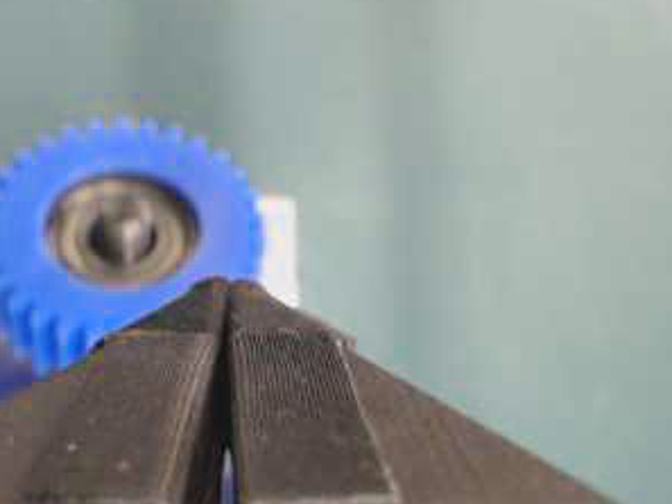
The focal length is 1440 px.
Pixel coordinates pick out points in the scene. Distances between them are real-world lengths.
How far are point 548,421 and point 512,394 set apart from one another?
0.038ft

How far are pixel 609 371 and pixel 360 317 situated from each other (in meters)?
0.068

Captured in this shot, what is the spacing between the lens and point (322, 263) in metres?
0.399

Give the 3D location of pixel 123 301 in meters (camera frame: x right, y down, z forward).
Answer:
(-0.044, 0.010, 0.295)

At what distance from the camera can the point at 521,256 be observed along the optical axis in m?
0.410

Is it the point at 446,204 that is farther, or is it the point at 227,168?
the point at 446,204

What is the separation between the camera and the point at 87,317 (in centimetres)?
29.1

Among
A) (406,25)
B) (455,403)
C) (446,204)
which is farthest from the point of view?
(406,25)

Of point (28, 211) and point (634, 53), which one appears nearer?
point (28, 211)

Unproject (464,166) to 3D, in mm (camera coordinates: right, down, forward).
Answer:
(38, -25, 428)

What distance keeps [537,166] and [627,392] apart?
80 mm

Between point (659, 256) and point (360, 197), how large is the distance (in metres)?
0.087

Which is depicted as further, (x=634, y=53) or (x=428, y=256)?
(x=634, y=53)

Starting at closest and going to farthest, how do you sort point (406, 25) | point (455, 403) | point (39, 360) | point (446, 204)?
point (39, 360) → point (455, 403) → point (446, 204) → point (406, 25)

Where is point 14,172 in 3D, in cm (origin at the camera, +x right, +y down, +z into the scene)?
(-7.0, -1.7, 31.1)

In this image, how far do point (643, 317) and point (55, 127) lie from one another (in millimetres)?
175

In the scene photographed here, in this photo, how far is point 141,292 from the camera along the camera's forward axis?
0.299 meters

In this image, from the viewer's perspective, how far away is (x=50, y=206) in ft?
1.011

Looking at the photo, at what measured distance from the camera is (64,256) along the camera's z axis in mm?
302

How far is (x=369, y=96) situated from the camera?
17.35 inches

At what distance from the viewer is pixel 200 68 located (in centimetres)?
43.8

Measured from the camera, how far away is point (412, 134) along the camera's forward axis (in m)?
0.433

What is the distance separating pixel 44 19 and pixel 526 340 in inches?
7.03
